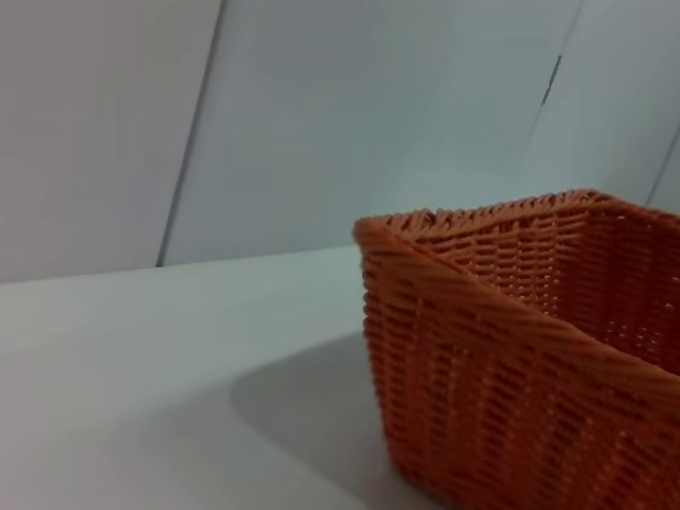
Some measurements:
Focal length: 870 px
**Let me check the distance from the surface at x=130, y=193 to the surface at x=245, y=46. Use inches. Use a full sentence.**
The surface at x=245, y=46 lies at a distance from the surface at x=130, y=193 of about 3.5 inches.

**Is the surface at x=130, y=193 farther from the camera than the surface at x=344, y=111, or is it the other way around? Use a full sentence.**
In terms of distance to the camera, between the surface at x=130, y=193 and the surface at x=344, y=111 the larger belongs to the surface at x=344, y=111.

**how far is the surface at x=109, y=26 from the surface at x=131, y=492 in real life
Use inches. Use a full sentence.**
The 3D distance between the surface at x=131, y=492 and the surface at x=109, y=26 comes to 7.5 inches.

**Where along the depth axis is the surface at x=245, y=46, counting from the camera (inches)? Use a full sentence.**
The scene depth at the surface at x=245, y=46 is 16.4 inches.

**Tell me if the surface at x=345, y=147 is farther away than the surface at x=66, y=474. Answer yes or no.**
yes

